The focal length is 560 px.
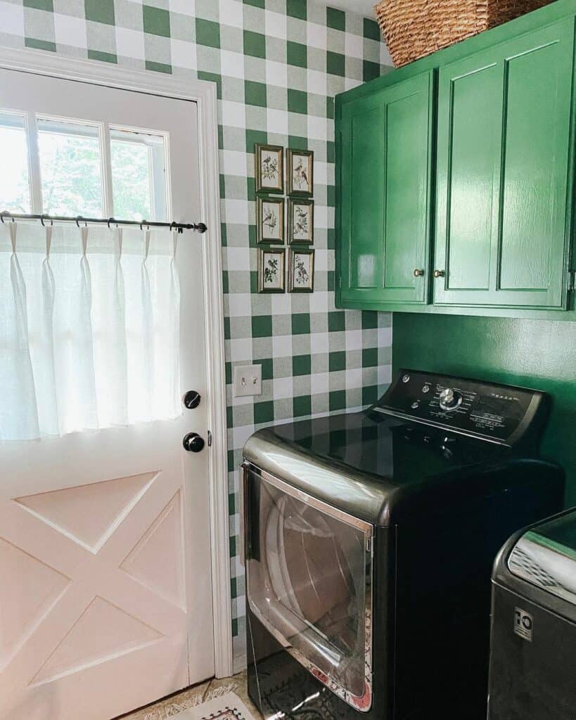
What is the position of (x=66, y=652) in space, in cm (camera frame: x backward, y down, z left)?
(-186, 98, 74)

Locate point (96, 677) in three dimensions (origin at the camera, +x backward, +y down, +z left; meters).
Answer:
(-1.91, 1.09, 0.66)

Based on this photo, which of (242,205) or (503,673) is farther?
(242,205)

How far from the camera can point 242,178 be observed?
2004 mm

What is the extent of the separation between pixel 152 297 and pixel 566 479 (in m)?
1.47

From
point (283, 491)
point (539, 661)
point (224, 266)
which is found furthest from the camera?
point (224, 266)

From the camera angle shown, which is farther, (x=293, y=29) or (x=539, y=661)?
(x=293, y=29)

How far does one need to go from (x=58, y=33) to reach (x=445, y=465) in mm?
1696

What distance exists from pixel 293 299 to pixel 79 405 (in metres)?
0.89

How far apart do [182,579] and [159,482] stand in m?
0.39

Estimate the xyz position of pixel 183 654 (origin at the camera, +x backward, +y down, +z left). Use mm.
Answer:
(-2074, 1100, 389)

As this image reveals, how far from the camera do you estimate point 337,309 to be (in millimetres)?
2289

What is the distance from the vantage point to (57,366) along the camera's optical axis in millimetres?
1727

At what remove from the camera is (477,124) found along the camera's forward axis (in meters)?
1.62

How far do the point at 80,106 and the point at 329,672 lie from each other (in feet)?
6.06

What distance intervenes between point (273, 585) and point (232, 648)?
55cm

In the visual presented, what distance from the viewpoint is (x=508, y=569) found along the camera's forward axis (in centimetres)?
113

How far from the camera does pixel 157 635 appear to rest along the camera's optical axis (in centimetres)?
203

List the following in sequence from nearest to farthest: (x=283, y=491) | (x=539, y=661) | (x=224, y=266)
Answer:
(x=539, y=661)
(x=283, y=491)
(x=224, y=266)

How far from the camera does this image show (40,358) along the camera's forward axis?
5.54 feet

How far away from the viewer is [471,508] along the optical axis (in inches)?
59.2

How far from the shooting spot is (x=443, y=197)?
1.75m
